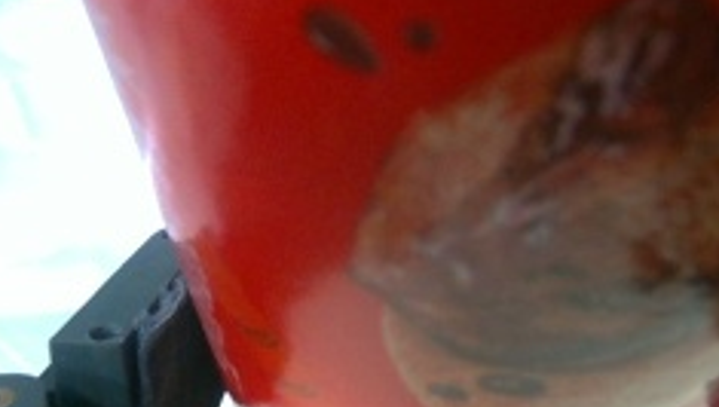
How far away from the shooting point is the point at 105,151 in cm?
35.0

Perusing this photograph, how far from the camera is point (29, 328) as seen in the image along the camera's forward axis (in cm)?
14.6

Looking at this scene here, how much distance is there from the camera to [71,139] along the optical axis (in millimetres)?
335

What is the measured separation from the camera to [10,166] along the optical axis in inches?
12.60

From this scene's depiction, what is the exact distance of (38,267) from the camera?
0.473 ft

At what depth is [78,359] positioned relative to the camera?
67mm

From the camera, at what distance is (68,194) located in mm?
343

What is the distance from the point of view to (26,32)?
1.003ft

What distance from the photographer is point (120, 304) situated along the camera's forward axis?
0.241 ft

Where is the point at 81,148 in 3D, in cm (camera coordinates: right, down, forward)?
(-13.9, -2.8, 34.0)
